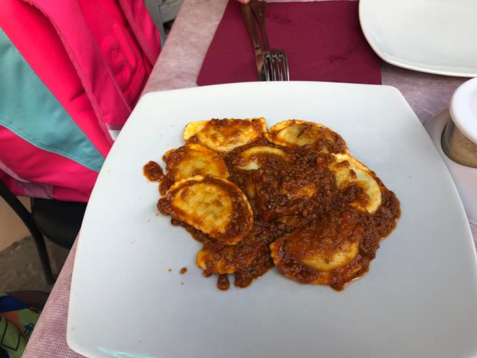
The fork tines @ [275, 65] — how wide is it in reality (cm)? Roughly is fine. About 2 cm.
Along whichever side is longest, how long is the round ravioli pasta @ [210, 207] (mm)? About 69 mm.
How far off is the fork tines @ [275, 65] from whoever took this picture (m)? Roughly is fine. About 0.48 m.
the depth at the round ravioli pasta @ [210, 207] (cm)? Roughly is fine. About 39 cm.
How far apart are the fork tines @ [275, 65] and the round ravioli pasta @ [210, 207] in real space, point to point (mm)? About 164 mm.
